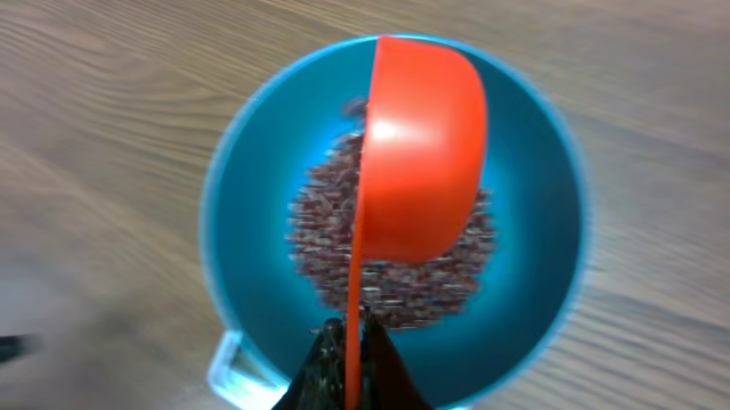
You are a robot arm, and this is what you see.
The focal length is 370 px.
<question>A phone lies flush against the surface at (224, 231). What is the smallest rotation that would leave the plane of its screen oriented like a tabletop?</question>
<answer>77°</answer>
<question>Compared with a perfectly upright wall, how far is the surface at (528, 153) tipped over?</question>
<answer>11°</answer>
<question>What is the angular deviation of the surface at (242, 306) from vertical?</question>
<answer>11°</answer>
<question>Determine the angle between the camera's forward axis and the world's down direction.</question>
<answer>15°</answer>
